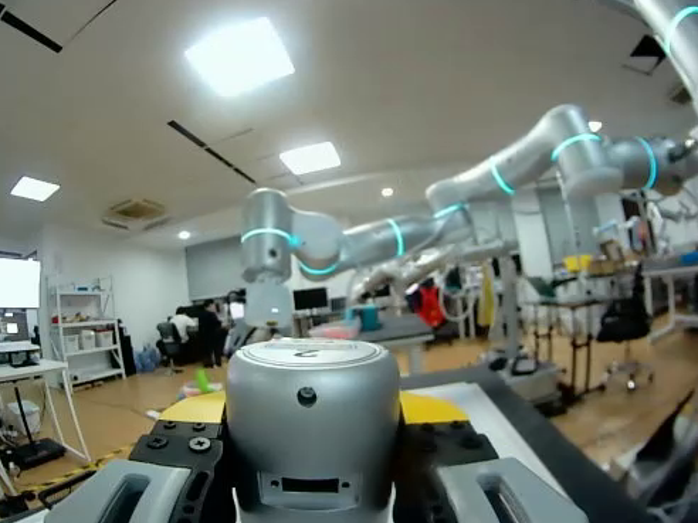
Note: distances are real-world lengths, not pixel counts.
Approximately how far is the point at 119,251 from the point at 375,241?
17.405 ft

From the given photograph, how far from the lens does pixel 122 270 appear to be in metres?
4.144

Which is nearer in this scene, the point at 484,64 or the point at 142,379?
the point at 484,64

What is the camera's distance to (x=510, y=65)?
6.348 ft

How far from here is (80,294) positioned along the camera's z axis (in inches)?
124.23

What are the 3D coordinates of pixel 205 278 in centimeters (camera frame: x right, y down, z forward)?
(-269.4, 32.0, 519.1)

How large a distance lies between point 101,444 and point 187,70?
2.923 m

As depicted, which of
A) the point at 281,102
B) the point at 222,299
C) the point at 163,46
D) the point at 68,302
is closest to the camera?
the point at 163,46

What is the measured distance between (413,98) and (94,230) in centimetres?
509.5

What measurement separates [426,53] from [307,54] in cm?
90.7

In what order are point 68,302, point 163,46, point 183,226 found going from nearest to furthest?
point 163,46
point 68,302
point 183,226

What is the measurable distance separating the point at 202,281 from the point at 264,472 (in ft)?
19.101

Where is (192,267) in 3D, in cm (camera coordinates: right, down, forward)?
(-300.5, 10.5, 523.7)

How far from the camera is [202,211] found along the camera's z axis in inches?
167.87

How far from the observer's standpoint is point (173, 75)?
157.5 centimetres

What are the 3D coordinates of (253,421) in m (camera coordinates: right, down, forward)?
(-0.024, 0.042, 0.067)

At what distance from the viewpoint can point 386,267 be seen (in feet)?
5.660

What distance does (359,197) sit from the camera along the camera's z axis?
4.722 m

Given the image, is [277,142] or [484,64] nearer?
[484,64]

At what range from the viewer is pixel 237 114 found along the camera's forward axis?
226.3 cm

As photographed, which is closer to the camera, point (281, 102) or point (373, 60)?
point (373, 60)

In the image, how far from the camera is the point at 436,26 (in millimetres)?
1567

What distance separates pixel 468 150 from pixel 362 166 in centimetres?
146.6
